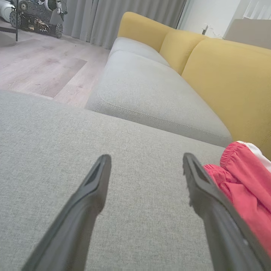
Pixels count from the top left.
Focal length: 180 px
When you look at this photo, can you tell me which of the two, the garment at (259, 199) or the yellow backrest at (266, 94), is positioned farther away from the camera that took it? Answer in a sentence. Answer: Of the garment at (259, 199) and the yellow backrest at (266, 94), the camera is farther from the yellow backrest.
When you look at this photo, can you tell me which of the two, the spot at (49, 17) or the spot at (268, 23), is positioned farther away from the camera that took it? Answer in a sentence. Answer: Of the spot at (49, 17) and the spot at (268, 23), the camera is farther from the spot at (49, 17).
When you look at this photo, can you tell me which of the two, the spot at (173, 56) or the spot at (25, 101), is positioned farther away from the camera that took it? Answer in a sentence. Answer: Of the spot at (173, 56) and the spot at (25, 101), the camera is farther from the spot at (173, 56).
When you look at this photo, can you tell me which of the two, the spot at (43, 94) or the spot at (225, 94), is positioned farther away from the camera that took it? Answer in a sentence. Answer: Of the spot at (43, 94) and the spot at (225, 94), the camera is farther from the spot at (43, 94).
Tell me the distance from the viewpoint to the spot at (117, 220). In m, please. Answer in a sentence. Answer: The distance from the camera to the spot at (117, 220) is 0.201m.
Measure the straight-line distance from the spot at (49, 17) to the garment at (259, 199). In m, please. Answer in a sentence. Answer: The real-world distance between the spot at (49, 17) and the garment at (259, 199) is approximately 3.392m.
